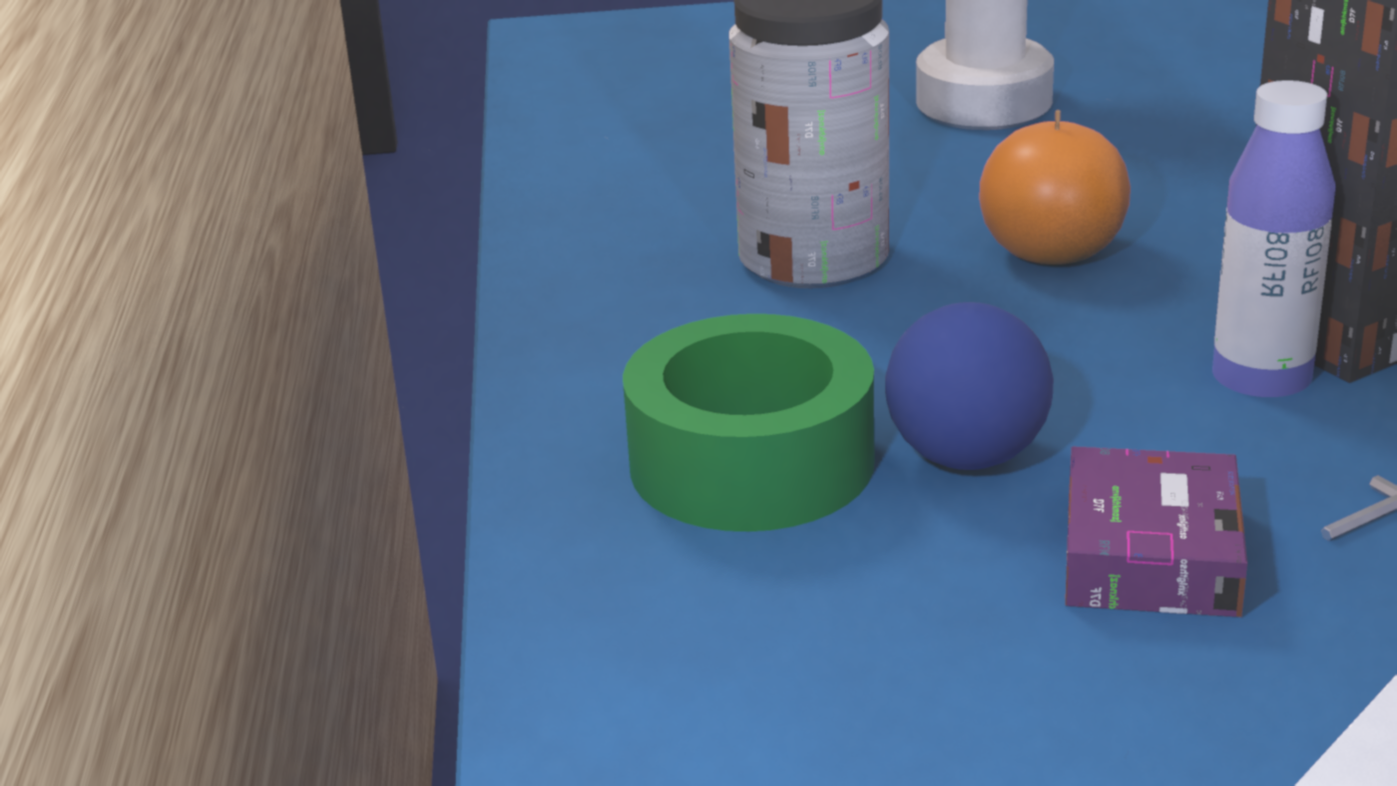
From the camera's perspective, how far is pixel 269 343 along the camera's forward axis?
1033mm

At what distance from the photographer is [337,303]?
1309 mm

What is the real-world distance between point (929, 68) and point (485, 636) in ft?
1.894

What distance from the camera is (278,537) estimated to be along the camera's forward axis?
3.321 ft

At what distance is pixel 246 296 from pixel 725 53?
0.499 meters

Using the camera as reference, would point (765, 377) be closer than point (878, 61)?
Yes

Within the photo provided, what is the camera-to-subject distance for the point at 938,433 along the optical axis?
2.801ft

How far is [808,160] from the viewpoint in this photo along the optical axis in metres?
1.010

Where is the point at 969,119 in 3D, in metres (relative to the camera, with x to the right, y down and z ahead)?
(0.168, -0.170, 1.225)

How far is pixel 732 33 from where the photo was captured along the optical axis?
1016mm

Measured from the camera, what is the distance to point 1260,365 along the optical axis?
924mm

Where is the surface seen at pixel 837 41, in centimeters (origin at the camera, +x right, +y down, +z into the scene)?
(6.9, -17.5, 98.4)

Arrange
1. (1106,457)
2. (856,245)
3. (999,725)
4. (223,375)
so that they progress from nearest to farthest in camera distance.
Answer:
(999,725)
(1106,457)
(223,375)
(856,245)

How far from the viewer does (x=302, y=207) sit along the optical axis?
3.898ft

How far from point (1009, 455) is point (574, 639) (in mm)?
212

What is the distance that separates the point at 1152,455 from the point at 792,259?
264mm

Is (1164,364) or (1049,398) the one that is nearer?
(1049,398)

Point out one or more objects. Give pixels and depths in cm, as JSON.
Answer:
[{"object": "ball", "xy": [969, 385], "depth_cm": 84.3}]
